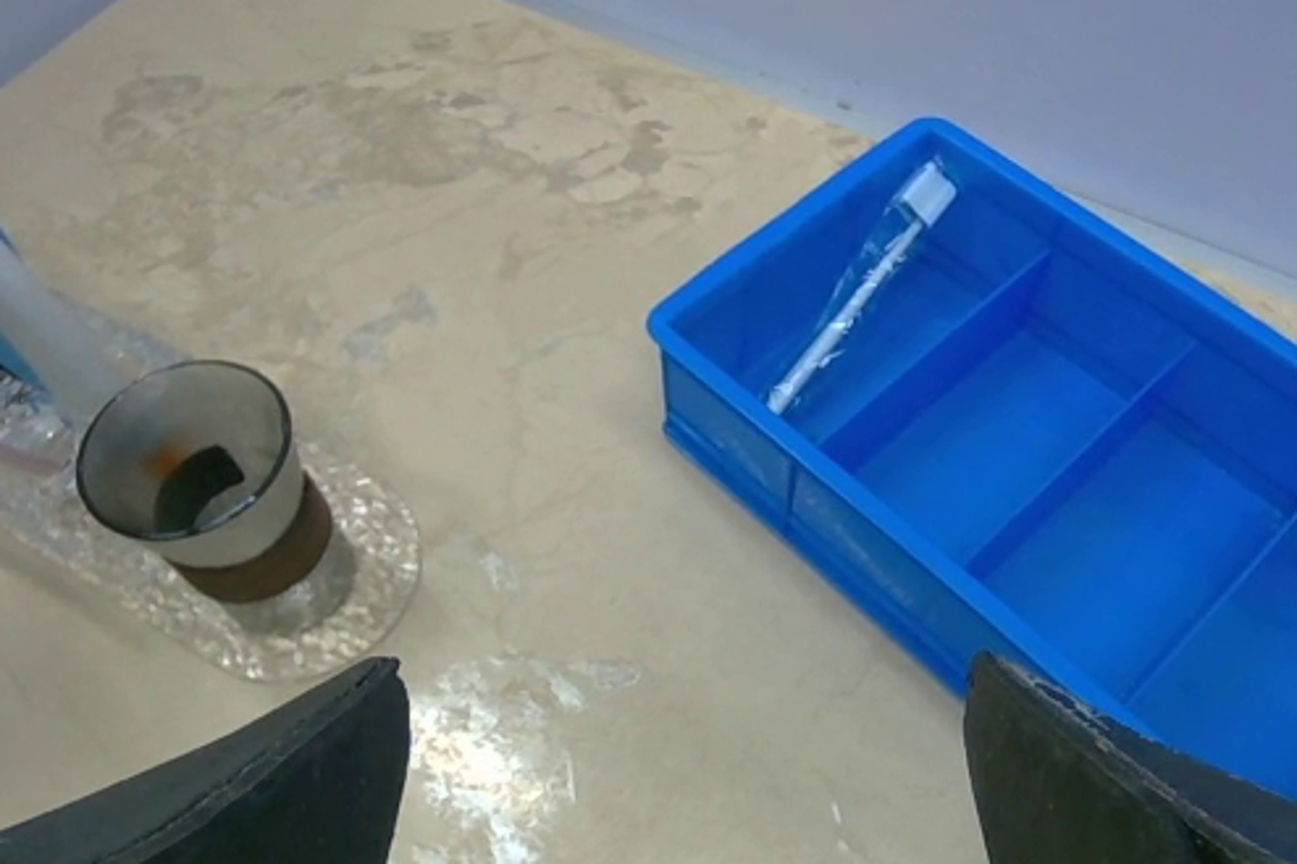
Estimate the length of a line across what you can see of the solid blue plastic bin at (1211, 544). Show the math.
True size ≈ 20.9 cm
Edges: (958, 690), (1217, 294)
Apparent size = √((1217 − 958)² + (690 − 294)²) = 473 px
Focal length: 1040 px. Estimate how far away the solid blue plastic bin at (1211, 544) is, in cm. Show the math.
Depth = focal length × true size ÷ apparent size = 1040 × 20.9 ÷ 473 = 46.0 cm
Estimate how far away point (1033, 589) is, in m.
0.48
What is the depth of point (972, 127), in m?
0.63
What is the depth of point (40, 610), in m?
0.49
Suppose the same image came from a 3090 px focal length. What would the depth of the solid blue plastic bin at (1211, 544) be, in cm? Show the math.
Depth = focal length × true size ÷ apparent size = 3090 × 20.9 ÷ 473 = 136.5 cm
